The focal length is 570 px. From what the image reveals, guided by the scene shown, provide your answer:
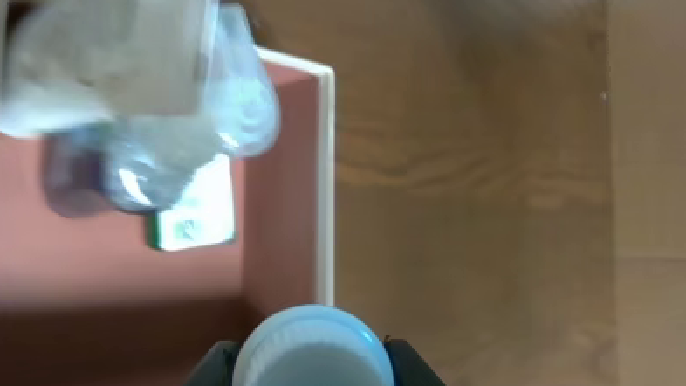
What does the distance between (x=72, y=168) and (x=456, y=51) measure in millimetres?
441

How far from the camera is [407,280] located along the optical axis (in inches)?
21.13

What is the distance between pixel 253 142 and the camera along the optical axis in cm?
22.4

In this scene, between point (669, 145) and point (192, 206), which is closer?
point (192, 206)

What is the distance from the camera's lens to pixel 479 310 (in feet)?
2.040

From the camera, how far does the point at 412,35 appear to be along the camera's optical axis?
1.829 ft

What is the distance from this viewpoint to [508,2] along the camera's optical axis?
696mm

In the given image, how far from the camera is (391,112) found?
1.742 feet

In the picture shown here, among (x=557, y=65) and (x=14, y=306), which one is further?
(x=557, y=65)

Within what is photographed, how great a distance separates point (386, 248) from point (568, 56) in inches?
18.24

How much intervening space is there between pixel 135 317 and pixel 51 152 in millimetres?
112

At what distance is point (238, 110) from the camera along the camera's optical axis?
0.214m

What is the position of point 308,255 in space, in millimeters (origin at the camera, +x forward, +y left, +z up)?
(351, 22, -38)

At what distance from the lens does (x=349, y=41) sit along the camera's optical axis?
19.43 inches

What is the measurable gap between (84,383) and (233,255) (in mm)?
123

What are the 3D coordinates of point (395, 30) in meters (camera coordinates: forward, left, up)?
(0.538, -0.049, 0.155)

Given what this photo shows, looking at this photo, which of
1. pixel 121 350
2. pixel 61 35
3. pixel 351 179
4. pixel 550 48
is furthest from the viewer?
pixel 550 48

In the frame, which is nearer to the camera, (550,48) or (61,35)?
(61,35)

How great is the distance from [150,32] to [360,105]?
13.21 inches

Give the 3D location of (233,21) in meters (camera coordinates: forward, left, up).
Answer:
(0.212, 0.042, 0.066)

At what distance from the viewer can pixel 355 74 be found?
498 mm

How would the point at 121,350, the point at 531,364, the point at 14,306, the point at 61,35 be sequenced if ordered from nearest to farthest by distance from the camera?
the point at 61,35 → the point at 14,306 → the point at 121,350 → the point at 531,364

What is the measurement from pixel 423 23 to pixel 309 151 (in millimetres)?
279
